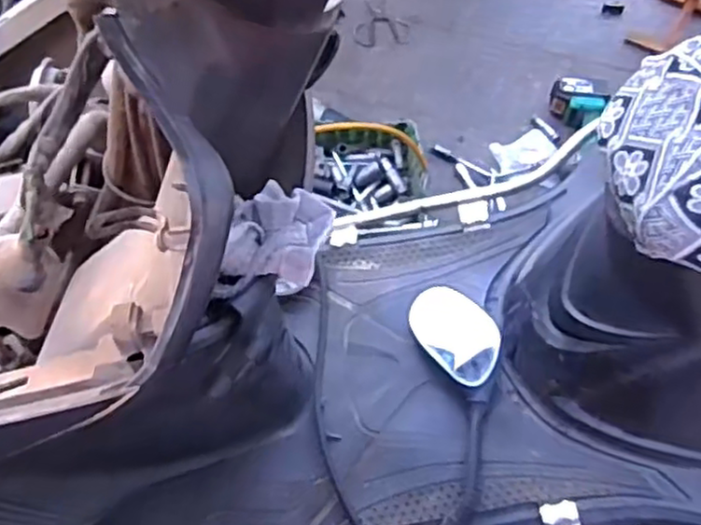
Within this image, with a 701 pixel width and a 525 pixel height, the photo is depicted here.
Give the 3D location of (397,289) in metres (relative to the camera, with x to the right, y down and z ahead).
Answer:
(0.060, 0.034, 0.915)

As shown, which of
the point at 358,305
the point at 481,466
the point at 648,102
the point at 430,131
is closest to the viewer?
the point at 648,102

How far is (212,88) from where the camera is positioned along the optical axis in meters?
0.363

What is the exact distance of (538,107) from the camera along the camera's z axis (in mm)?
1552

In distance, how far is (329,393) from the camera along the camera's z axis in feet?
2.770

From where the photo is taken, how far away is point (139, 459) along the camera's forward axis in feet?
2.015

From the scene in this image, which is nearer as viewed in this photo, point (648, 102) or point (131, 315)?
point (131, 315)

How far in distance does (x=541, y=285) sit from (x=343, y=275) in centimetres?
25.6

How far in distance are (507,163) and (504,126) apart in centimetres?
12.8

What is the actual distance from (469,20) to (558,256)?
1.094m

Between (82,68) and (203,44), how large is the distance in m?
0.061

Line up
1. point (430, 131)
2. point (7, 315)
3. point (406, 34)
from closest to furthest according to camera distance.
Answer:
point (7, 315)
point (430, 131)
point (406, 34)

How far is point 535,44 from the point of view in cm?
168.9

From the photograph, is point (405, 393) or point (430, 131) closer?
point (405, 393)

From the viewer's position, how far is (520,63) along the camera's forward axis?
1.653 metres

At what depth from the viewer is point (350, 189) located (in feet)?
4.416

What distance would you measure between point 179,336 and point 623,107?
1.500 feet

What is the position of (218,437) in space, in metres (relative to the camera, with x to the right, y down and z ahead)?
(-0.129, 0.170, 0.685)

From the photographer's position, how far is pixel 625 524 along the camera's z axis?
0.741 m

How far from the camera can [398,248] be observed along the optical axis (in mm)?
951

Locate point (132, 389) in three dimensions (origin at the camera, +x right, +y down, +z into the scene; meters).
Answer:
(-0.103, 0.060, 0.328)

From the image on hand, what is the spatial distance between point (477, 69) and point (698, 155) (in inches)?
46.59

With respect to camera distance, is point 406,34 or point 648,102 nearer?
point 648,102
